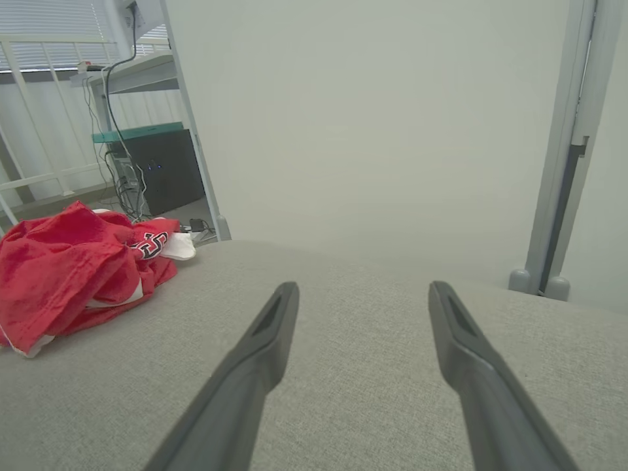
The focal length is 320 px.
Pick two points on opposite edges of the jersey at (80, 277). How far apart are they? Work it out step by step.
Actual span ~ 14.0 cm
Endpoints: (51, 216), (102, 323)
Span in pixels = sqrt((102 - 51)**2 + (323 - 216)**2) = 119 px
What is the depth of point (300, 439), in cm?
22.1
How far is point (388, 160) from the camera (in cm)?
73.4
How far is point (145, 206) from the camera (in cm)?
199.7
